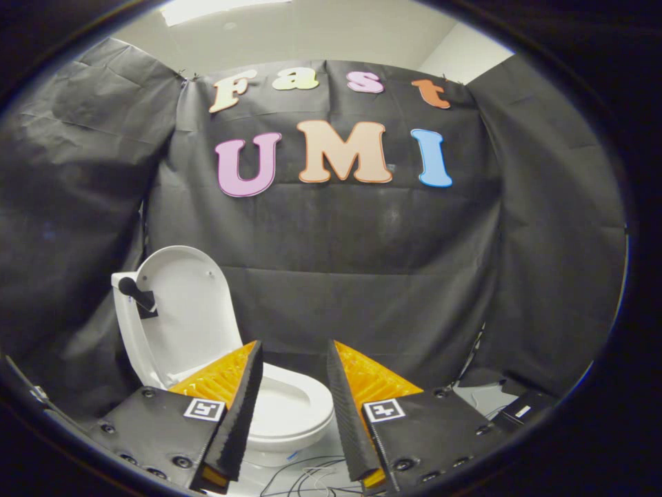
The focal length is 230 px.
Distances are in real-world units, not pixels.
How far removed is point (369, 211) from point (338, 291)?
359mm

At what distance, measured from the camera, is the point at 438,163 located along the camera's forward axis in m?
0.80

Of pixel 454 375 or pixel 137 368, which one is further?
pixel 454 375

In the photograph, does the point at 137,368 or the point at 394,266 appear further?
the point at 394,266

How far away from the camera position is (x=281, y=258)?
0.84 metres

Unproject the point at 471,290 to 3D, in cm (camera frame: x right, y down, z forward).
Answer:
(59.6, 18.9, 80.2)

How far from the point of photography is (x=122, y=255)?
0.64 m

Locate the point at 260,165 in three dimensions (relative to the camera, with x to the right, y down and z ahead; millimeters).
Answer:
(-271, -384, 812)

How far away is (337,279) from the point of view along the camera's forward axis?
33.02 inches

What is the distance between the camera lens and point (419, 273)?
835 millimetres

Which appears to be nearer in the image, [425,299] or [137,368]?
[137,368]

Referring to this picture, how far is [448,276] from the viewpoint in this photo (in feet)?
2.72

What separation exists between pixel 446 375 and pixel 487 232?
2.482 ft

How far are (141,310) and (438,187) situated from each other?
1.06 metres

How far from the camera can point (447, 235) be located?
0.82 meters

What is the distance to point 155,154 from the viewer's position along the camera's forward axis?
2.354 ft

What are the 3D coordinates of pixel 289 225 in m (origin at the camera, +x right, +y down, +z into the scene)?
(-0.155, -0.101, 0.835)

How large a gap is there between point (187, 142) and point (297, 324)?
1087mm

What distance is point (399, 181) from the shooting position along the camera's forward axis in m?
0.81

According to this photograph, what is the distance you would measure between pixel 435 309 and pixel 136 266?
1.29m

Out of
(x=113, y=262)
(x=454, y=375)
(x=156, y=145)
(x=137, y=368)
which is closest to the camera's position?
(x=137, y=368)

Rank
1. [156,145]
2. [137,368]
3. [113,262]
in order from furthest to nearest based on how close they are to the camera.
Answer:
[156,145]
[113,262]
[137,368]

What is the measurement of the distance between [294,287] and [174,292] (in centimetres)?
45.1
